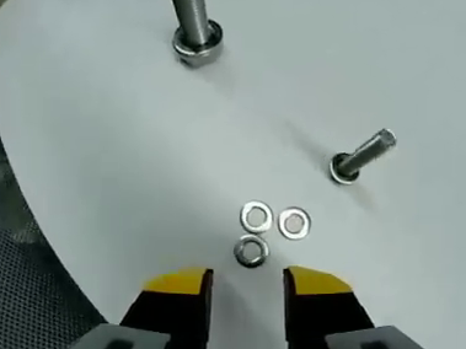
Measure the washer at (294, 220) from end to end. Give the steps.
True size ~ 1.8 cm
Opposite edges: (294, 208), (294, 239)
Size in the image = 239 - 208 = 31 px
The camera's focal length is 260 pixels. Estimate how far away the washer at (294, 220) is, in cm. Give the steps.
Distance = focal length * true size / size in the image = 260 * 1.8 / 31 = 15.1 cm
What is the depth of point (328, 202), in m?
0.152
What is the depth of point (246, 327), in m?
0.131
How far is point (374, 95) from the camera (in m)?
0.173
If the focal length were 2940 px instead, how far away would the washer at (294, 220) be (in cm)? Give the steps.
Distance = focal length * true size / size in the image = 2940 * 1.8 / 31 = 170.7 cm
